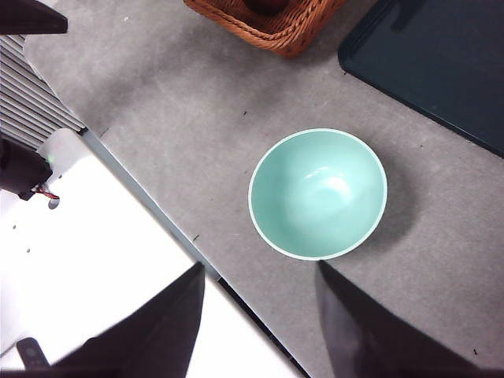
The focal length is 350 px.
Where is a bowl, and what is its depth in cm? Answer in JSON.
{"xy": [317, 189], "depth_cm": 36.3}
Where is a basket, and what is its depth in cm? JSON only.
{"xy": [286, 33], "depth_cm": 36.6}
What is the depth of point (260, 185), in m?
0.346
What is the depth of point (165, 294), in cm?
9.7
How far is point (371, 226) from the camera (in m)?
0.294
